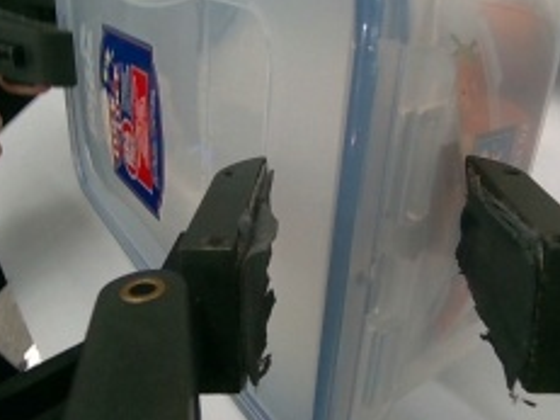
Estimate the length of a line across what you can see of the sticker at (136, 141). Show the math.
Actual size ≈ 6.5 cm
Endpoints: (123, 35), (144, 201)
Size in the image = sqrt((144 - 123)^2 + (201 - 35)^2) = 167 px
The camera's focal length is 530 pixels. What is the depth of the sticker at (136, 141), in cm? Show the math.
Depth = focal length * actual size / size in the image = 530 * 6.5 / 167 = 20.6 cm
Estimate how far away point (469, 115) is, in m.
0.099
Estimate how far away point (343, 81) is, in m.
0.086
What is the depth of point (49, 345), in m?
0.298
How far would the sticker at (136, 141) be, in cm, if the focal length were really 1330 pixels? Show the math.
Depth = focal length * actual size / size in the image = 1330 * 6.5 / 167 = 51.8 cm
